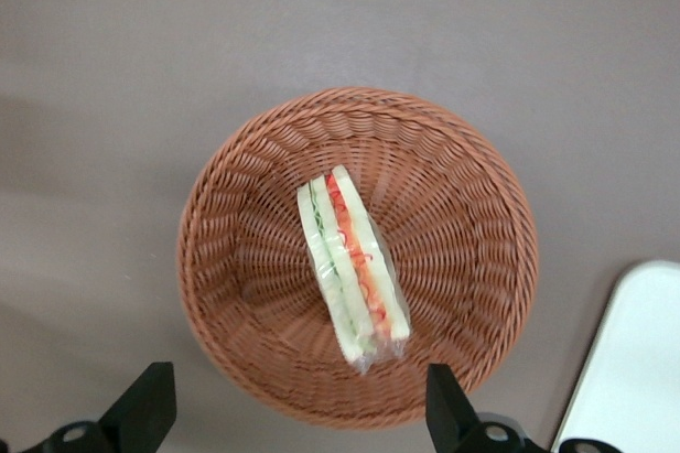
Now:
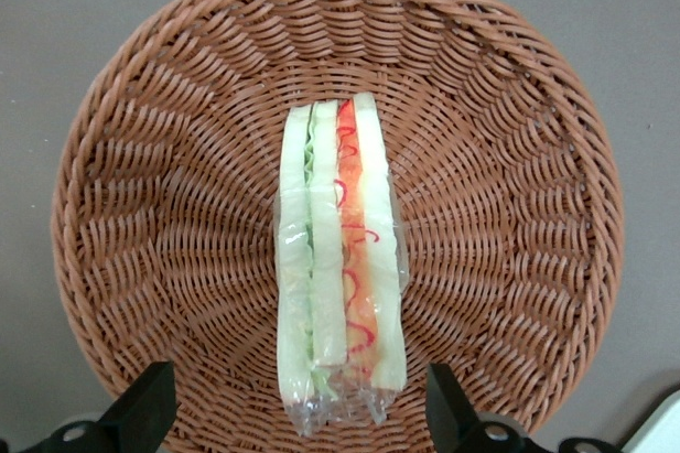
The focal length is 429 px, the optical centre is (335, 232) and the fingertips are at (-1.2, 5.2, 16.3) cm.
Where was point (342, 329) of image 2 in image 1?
[367, 315]
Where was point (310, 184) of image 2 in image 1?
[324, 237]
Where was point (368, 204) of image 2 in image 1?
[361, 238]
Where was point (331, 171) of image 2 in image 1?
[334, 225]
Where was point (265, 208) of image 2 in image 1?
[299, 235]
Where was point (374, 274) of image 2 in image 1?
[375, 280]
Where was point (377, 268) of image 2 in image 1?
[376, 275]
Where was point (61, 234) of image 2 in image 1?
[185, 283]
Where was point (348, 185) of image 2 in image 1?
[346, 231]
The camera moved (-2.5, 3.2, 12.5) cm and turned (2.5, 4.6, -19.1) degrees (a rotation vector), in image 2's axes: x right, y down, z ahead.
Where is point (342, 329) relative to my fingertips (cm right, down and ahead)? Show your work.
Match in image 1: (367, 315)
Lens distortion: small
Corrected for the turn = (367, 315) rotated by (-2.5, -4.6, 19.1) degrees = (301, 335)
Disparity in x = 301 − 342 = -41 px
Pixels from centre = 301 − 335 = -34 px
Depth = (focal length × move right − pixels from centre × move ahead) ÷ disparity = (429 × (-2.5) − (-34) × 12.5) ÷ (-41) = (-1072.5 − (-425)) ÷ (-41) = -647.5 ÷ (-41) = 15.8 cm
Right of the camera = (x − centre x) × depth ÷ focal length = (342 − 335) × 15.8 ÷ 429 = 0.3 cm
Down from the camera = (y − centre y) × depth ÷ focal length = (329 − 232) × 15.8 ÷ 429 = 3.6 cm
Offset = (right, down, depth) − fingertips = (0.3, 3.6, 15.8) − (-1.2, 5.2, 16.3) = (1.5, -1.6, -0.5) cm
Would the fingertips close on that exact spot? maybe
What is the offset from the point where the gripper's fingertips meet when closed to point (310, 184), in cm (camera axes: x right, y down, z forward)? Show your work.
Match in image 1: (324, 237)
Lens distortion: small
Corrected for the turn = (324, 237) rotated by (-2.5, -4.6, 19.1) degrees = (286, 246)
Disparity in y = 246 − 184 = 62 px
Pixels from centre = 246 − 232 = 14 px
Depth = (focal length × move down − pixels from centre × move ahead) ÷ disparity = (429 × 3.2 − 14 × 12.5) ÷ 62 = (1372.8 − 175) ÷ 62 = 1197.8 ÷ 62 = 19.3 cm
Right of the camera = (x − centre x) × depth ÷ focal length = (310 − 335) × 19.3 ÷ 429 = -1.1 cm
Down from the camera = (y − centre y) × depth ÷ focal length = (184 − 232) × 19.3 ÷ 429 = -2.2 cm
Offset = (right, down, depth) − fingertips = (-1.1, -2.2, 19.3) − (-1.2, 5.2, 16.3) = (0.1, -7.4, 3.0) cm
Would the fingertips close on that exact spot? no
